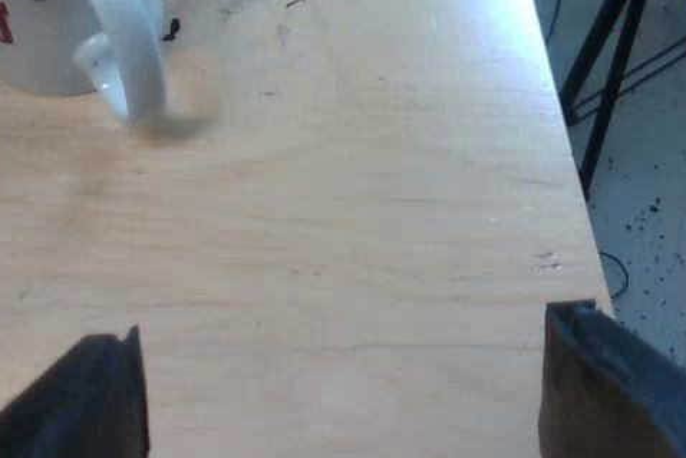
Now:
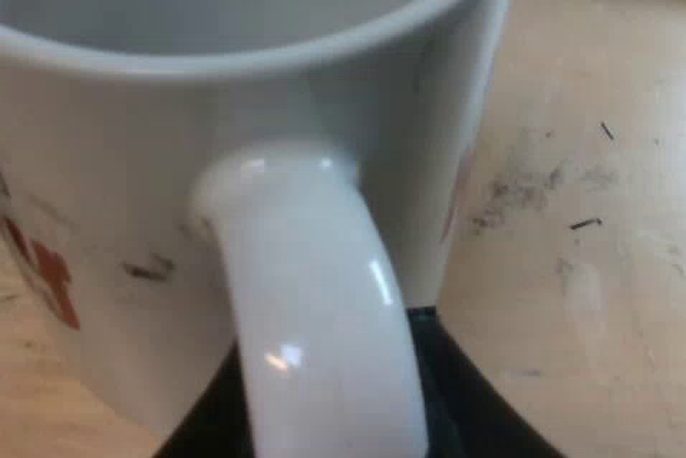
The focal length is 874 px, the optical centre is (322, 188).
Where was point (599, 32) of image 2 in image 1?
out of view
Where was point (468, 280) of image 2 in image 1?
[222, 47]
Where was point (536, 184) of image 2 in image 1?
out of view
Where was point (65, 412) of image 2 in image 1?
out of view
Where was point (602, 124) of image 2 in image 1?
out of view
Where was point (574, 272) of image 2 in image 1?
[290, 31]
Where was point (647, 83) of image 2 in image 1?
out of view
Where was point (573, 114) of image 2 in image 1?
out of view
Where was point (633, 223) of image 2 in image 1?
out of view
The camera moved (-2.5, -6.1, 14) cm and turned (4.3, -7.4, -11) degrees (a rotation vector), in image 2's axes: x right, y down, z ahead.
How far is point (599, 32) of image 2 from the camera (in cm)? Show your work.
Same point in image 1: out of view, so can't triangulate
Estimated depth ≈ 30.4 cm
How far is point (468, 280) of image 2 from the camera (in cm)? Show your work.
Same point in image 1: (222, 47)
Lens distortion: small
With the camera's turn undone = (222, 47) rotated by (-4.3, 7.4, 11) degrees = (357, 108)
Disparity in y = 108 - 280 = -172 px
Pixels from centre = 108 - 188 = -80 px
Depth = (focal length * move down - pixels from centre * move ahead) / disparity = (874 * (-6.1) - (-80) * 14) / (-172) = (-5331.4 - (-1120)) / (-172) = -4211.4 / (-172) = 24.5 cm
